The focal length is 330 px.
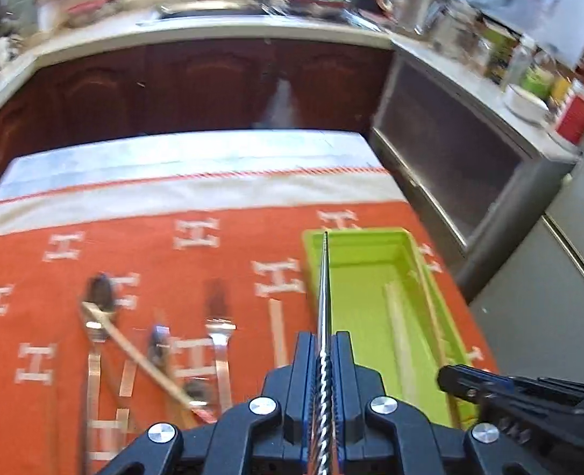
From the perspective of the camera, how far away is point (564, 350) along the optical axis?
1.557 ft

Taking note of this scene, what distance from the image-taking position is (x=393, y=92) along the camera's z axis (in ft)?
3.194

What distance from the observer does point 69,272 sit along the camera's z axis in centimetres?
31.5

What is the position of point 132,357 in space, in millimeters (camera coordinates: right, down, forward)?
(-149, 107, 265)

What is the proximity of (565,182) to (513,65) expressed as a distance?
0.432m

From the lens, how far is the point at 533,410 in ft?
0.343

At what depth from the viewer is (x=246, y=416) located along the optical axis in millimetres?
74

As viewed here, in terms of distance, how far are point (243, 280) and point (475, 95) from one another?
26.26 inches

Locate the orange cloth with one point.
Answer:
[65, 289]

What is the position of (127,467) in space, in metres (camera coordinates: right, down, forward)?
(-0.039, 0.050, 0.054)

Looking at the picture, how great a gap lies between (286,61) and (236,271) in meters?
0.790

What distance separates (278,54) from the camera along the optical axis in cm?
87.7

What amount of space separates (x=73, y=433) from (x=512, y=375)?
0.843 meters

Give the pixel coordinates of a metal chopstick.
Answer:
(324, 300)

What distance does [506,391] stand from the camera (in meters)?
0.126

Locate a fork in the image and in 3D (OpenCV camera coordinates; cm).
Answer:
(218,337), at (-6.9, 9.2, 29.3)

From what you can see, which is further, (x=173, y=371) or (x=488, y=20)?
(x=488, y=20)

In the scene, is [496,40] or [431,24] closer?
[496,40]

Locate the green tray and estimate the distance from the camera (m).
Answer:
[366,257], 0.367 m

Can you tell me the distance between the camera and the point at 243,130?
1030mm

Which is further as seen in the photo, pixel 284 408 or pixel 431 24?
pixel 431 24
